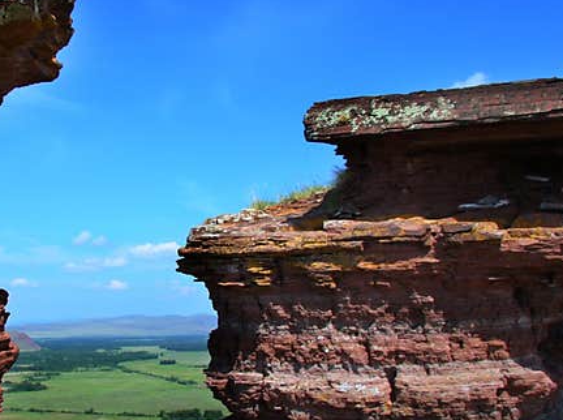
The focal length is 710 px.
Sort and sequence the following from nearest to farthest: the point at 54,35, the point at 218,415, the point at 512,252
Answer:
the point at 54,35 → the point at 512,252 → the point at 218,415

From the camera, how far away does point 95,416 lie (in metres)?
51.0

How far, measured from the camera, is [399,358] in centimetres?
1115

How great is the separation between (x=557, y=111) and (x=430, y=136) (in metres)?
1.71

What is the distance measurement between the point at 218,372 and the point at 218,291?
1465 mm

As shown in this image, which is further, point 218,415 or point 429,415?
point 218,415

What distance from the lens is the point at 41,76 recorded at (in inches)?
219

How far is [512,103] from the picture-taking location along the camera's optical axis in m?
11.0

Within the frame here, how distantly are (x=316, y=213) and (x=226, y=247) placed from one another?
1.82m

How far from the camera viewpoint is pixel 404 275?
1107 cm

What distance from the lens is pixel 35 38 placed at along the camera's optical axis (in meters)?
4.96

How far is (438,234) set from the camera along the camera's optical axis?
11017mm

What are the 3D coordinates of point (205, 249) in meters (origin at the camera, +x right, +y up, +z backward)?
(-1.28, -0.67, -11.77)

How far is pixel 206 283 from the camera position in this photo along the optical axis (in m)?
12.1

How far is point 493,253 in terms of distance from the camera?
10.9m

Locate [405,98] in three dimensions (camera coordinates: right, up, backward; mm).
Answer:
(1858, 1686, -11582)

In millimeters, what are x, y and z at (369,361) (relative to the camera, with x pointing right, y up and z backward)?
(1342, -2372, -11182)

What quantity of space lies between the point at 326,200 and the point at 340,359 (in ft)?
9.74

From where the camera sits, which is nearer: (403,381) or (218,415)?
(403,381)

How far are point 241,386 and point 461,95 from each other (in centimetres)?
564

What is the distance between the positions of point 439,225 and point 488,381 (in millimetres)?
2439

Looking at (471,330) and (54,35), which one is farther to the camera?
(471,330)

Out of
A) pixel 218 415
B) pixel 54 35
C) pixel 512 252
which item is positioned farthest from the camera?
pixel 218 415
